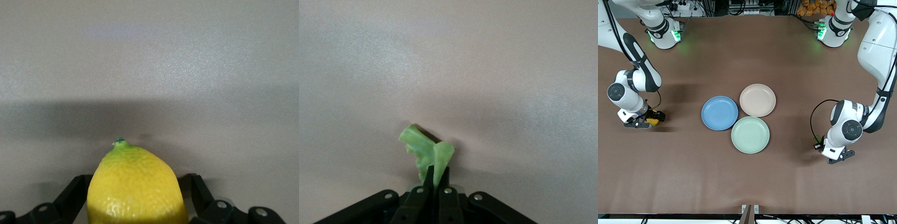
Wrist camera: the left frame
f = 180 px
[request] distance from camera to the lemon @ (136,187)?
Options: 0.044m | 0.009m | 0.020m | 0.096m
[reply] 0.096m
